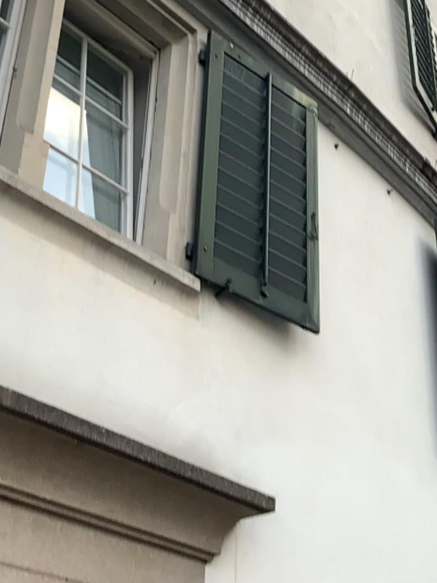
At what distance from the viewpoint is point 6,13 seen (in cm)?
388

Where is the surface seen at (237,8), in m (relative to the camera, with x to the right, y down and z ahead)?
(0.09, -1.39, 4.68)

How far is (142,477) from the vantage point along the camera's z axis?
10.7 feet

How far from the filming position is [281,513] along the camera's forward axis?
3969mm

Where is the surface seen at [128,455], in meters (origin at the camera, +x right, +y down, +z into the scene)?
(-0.29, 0.52, 3.17)

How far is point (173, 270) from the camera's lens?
12.7 feet

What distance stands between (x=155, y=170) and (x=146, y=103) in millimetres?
374

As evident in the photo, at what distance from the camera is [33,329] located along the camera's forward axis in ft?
10.5

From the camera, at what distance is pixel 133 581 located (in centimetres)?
322

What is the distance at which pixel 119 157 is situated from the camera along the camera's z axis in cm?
413

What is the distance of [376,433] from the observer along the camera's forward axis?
15.6ft

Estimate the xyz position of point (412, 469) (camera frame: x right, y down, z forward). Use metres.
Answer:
(0.99, 0.90, 4.98)

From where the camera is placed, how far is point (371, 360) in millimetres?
4947
